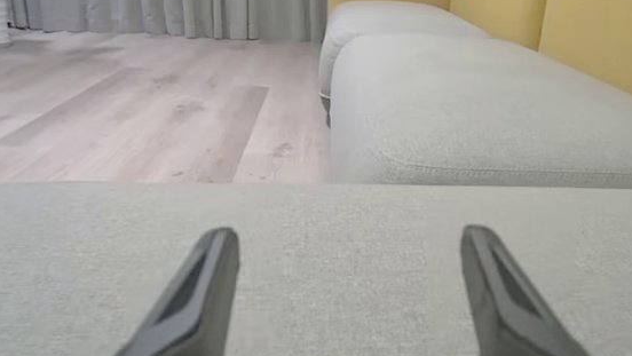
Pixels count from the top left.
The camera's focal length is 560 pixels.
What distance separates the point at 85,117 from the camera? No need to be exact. Somewhere near 194 cm.
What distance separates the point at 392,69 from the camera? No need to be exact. Somewhere near 107 cm.
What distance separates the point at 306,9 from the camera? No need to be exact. Somewhere near 368 cm.
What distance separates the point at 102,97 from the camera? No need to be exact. Somewhere near 218 cm.
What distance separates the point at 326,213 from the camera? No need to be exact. Somewhere near 42 cm.
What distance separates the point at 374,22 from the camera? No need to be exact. Somewhere near 187 cm.
